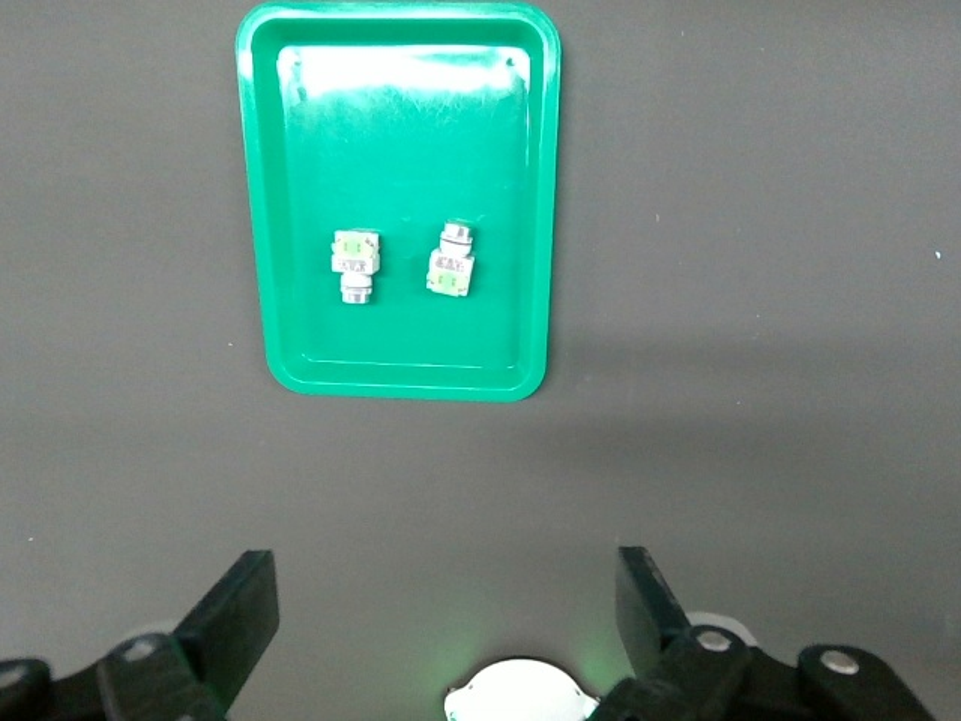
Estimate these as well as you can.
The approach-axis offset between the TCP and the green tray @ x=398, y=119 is 36.3 cm.
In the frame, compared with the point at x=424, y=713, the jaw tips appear higher.
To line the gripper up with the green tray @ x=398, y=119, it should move 6.5 cm to the left and 24.7 cm up.
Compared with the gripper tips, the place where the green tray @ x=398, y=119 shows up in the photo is higher.
